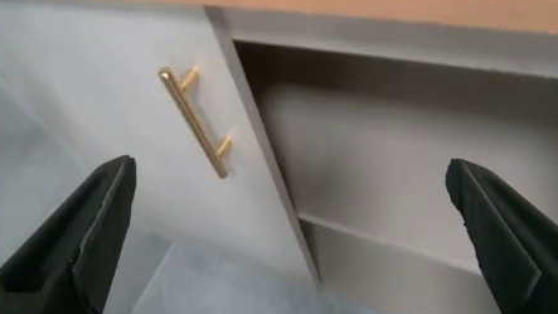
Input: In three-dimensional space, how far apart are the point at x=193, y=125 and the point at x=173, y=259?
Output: About 737 mm
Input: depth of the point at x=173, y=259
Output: About 1010 mm
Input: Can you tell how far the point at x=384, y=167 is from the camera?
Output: About 516 mm
